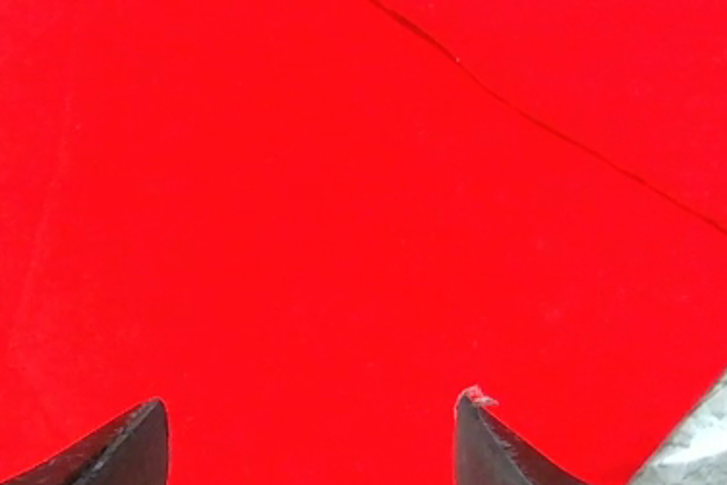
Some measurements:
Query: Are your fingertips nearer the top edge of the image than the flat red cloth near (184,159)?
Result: No
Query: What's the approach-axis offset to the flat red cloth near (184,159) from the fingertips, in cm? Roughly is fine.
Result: 15 cm
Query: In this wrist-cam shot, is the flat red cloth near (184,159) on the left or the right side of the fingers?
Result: Left
